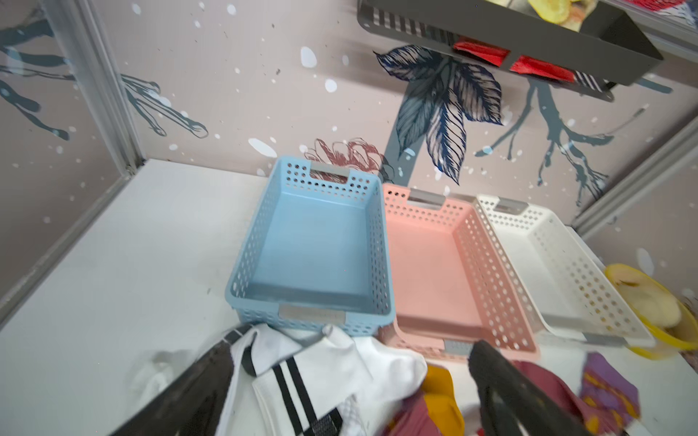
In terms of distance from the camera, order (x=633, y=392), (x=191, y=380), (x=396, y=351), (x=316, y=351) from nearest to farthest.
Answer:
(x=191, y=380) < (x=316, y=351) < (x=396, y=351) < (x=633, y=392)

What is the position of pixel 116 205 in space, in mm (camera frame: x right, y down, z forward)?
(-399, -13, 422)

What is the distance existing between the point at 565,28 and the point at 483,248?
32.1 cm

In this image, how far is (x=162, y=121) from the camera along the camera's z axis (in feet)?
1.643

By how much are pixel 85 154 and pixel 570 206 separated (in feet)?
3.877

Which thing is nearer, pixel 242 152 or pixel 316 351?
pixel 316 351

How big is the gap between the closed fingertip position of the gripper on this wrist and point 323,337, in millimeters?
289

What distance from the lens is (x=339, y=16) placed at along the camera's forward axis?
0.415 meters

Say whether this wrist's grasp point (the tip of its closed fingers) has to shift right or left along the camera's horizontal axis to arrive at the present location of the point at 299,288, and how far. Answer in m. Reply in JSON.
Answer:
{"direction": "left", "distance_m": 0.077}

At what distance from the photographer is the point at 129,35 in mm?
408

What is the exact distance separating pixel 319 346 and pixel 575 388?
16.71 inches

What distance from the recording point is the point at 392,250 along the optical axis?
49.3cm

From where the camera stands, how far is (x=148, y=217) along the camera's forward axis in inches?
16.57

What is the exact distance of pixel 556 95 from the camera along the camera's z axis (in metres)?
0.528

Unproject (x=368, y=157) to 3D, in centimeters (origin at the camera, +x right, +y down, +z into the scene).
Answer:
(5.0, -12.5, 59.1)

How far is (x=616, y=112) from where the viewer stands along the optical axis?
0.559 m

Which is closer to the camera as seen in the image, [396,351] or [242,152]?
[396,351]

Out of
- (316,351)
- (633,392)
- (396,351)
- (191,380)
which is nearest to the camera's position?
(191,380)

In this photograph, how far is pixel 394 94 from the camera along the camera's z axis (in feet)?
1.654

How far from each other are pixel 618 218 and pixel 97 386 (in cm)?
111.3

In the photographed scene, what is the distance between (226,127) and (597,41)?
0.601 meters

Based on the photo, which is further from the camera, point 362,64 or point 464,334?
point 362,64

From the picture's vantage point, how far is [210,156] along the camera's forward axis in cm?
55.6

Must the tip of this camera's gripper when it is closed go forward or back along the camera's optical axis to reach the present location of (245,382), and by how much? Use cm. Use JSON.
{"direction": "forward", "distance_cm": 20.5}

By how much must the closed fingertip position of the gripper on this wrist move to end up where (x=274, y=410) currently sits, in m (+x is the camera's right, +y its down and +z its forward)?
(-0.080, 0.152, 0.173)

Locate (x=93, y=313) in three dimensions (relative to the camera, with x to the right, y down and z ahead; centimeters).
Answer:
(-32.3, 12.0, 31.1)

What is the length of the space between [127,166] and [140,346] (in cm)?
39.3
